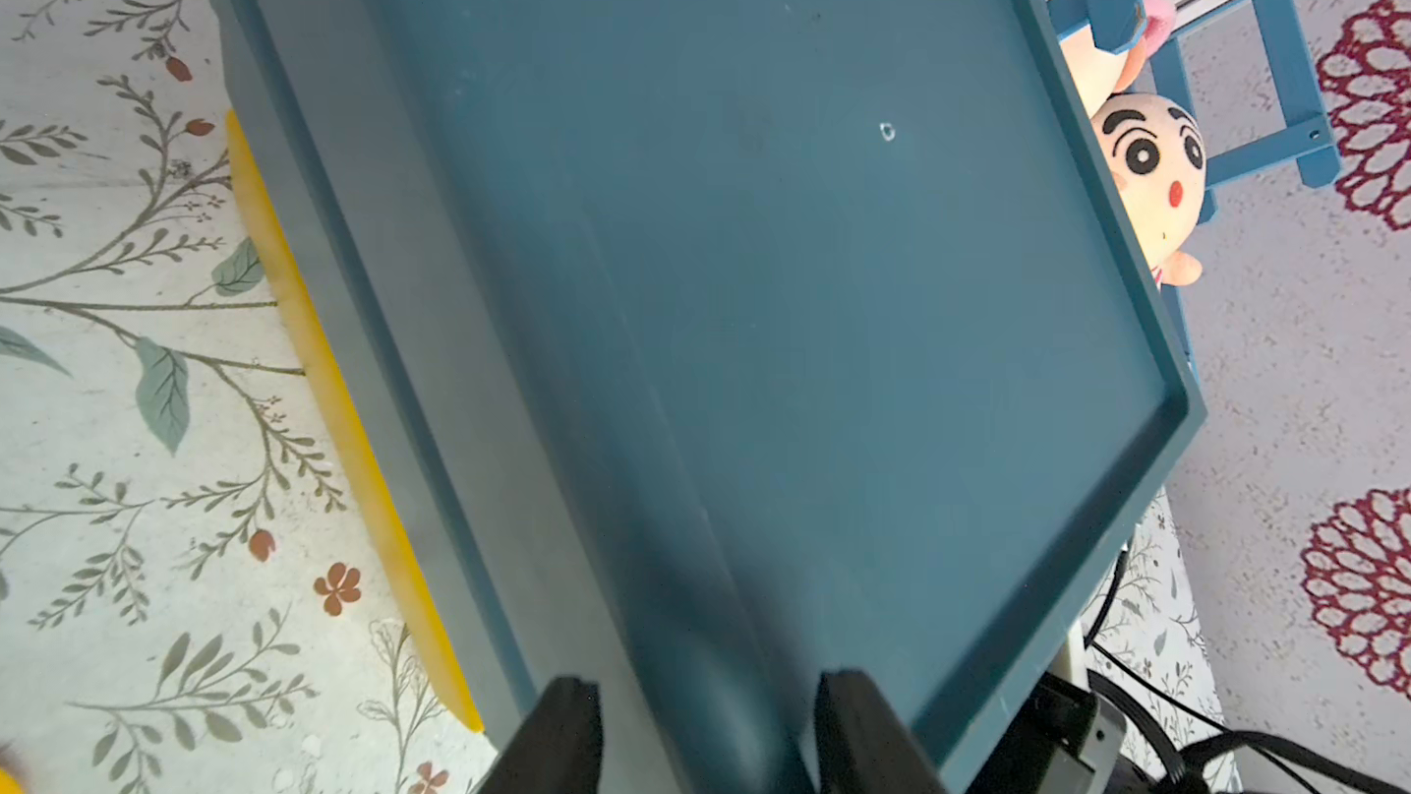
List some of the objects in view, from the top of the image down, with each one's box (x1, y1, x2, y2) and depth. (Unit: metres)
- yellow object: [1061, 26, 1129, 116], 0.367 m
- cartoon character plush toy: [1092, 93, 1206, 286], 0.419 m

